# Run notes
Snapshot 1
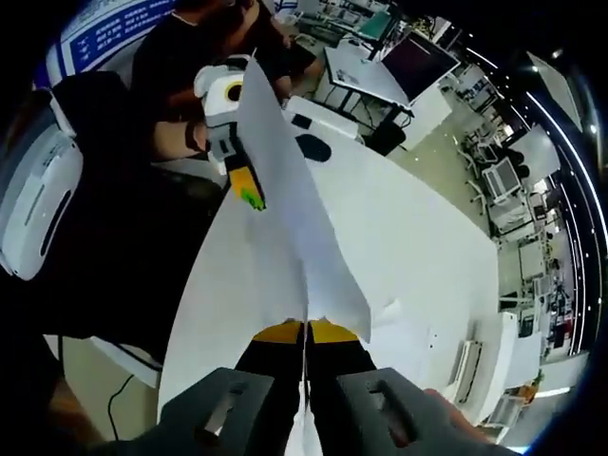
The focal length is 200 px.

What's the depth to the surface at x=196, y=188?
About 43.5 centimeters
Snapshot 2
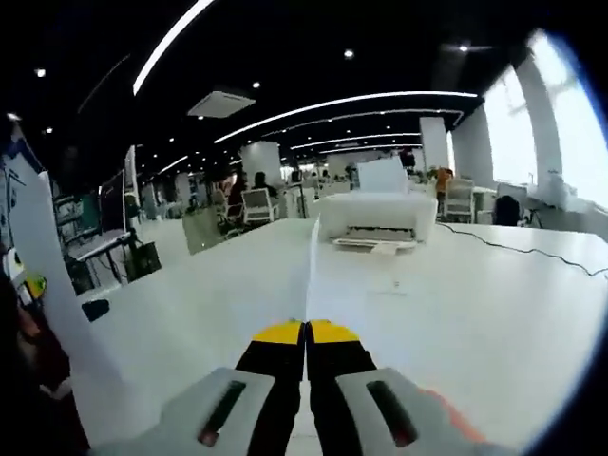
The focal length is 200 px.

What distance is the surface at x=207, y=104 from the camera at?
About 247.0 centimeters
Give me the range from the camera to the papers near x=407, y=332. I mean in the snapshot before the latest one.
About 38.6 centimeters
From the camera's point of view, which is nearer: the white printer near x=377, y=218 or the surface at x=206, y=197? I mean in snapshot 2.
The white printer near x=377, y=218
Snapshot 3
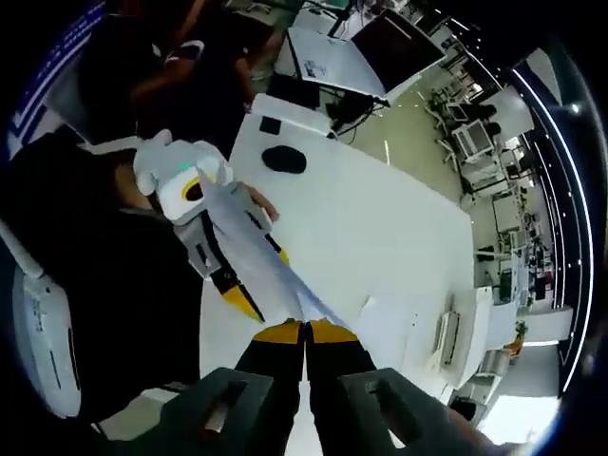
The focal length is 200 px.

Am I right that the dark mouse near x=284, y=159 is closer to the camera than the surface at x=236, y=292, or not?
No
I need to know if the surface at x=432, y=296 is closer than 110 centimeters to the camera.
Yes
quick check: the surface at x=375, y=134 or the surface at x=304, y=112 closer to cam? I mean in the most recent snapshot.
The surface at x=304, y=112
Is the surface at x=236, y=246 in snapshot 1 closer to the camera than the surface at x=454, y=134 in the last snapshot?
Yes
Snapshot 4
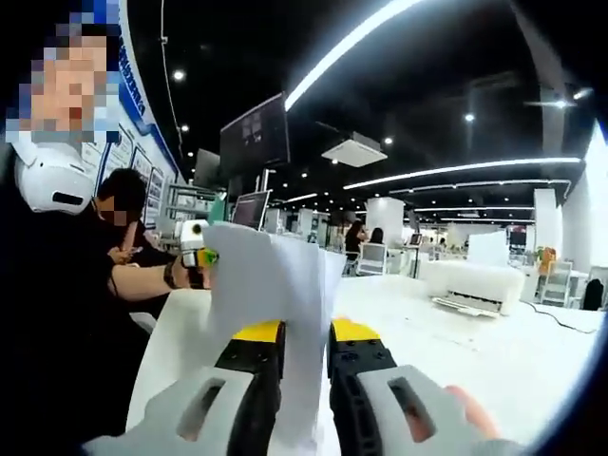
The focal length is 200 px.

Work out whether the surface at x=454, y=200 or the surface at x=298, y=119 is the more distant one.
The surface at x=454, y=200
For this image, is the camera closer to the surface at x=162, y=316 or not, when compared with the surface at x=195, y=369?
No
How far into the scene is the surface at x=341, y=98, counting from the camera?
About 235.4 centimeters
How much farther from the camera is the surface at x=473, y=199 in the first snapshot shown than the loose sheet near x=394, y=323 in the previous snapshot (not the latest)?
169.2 centimeters
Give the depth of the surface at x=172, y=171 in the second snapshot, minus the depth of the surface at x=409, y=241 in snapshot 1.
403.2 centimeters
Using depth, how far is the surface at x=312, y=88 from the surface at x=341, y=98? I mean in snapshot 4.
About 44.3 centimeters
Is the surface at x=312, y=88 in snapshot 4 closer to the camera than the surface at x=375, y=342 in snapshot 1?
No
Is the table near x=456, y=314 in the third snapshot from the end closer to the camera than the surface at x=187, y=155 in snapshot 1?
Yes
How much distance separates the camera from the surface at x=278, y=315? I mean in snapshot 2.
About 33.5 centimeters
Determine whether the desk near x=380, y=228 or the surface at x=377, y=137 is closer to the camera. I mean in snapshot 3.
The desk near x=380, y=228
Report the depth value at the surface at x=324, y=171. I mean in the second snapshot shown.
About 555.0 centimeters
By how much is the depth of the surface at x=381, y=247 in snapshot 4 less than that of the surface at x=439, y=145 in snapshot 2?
104.5 centimeters
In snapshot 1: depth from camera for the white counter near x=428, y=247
About 48.8 centimeters
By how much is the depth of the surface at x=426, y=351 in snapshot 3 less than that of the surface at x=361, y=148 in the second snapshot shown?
465.6 centimeters
